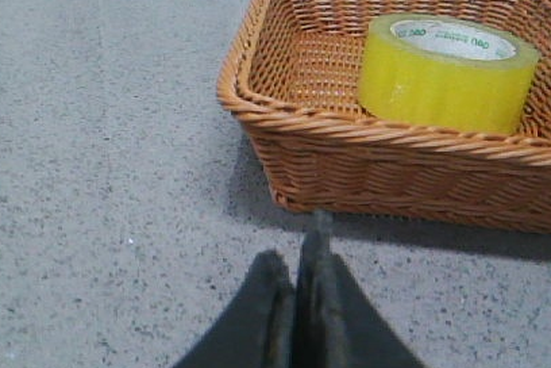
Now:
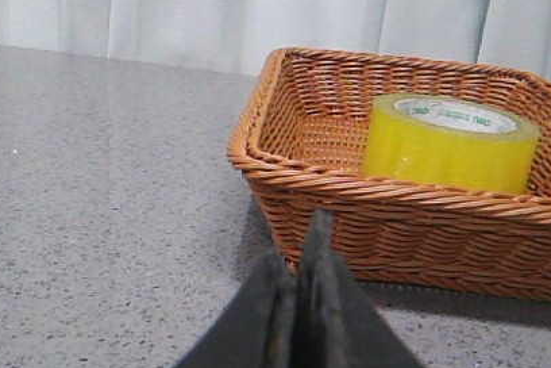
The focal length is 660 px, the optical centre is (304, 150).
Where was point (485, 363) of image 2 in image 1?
[471, 297]
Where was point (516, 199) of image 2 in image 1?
[508, 141]
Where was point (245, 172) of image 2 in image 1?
[234, 113]
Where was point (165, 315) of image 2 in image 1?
[158, 253]
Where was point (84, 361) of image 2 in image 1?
[79, 302]
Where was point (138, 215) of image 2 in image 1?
[130, 145]
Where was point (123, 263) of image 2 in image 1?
[115, 197]
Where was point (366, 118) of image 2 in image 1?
[363, 34]
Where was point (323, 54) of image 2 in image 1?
out of view
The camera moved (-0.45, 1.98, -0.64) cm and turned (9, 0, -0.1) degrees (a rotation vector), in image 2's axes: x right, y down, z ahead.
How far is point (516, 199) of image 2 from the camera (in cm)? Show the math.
In image 1: (508, 141)
Lens distortion: small
With the camera's turn undone = (508, 141) rotated by (-9, 0, 0.1) degrees = (510, 246)
Parallax in y = 246 - 199 = 47 px
Pixels from centre = 246 - 150 = 96 px
Depth = (focal length * move down - pixels from centre * move ahead) / parallax = (660 * 1.98 - 96 * (-0.64)) / 47 = (1306.8 - (-61.44)) / 47 = 1368.24 / 47 = 29.1 cm
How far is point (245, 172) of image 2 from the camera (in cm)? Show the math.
In image 1: (234, 113)
Lens distortion: small
With the camera's turn undone = (234, 113) rotated by (-9, 0, 0.1) degrees = (234, 217)
Parallax in y = 217 - 172 = 45 px
Pixels from centre = 217 - 150 = 67 px
Depth = (focal length * move down - pixels from centre * move ahead) / parallax = (660 * 1.98 - 67 * (-0.64)) / 45 = (1306.8 - (-42.88)) / 45 = 1349.68 / 45 = 30.0 cm
